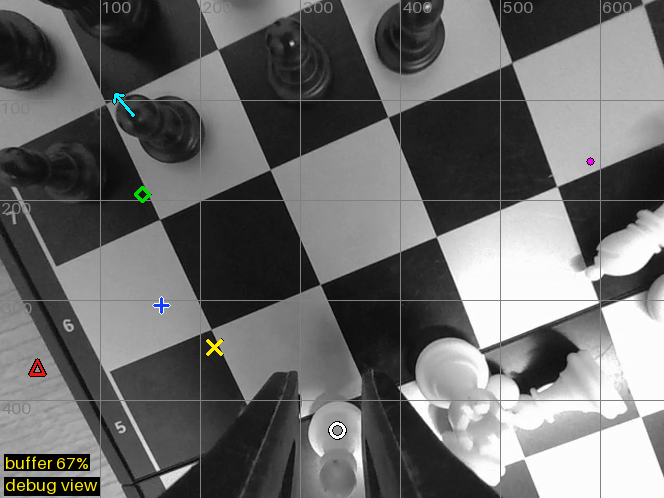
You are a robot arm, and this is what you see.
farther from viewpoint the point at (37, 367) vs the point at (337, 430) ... the point at (37, 367)
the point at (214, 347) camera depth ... 4.3in
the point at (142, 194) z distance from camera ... 4.1in
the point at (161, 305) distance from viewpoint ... 4.2in
